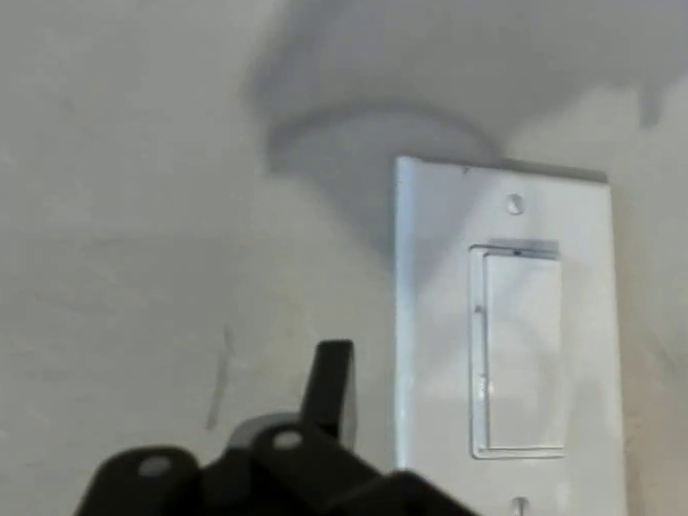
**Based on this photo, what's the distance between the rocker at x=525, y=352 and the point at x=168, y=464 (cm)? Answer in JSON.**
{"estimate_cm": 14.4}

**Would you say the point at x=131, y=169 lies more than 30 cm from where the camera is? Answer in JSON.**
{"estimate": false}

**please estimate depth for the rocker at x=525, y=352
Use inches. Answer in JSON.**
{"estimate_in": 8.9}

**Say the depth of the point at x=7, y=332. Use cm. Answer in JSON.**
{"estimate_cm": 20.2}

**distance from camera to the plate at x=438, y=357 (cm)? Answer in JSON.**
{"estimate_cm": 22.2}

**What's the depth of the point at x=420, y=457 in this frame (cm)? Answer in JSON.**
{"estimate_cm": 21.6}

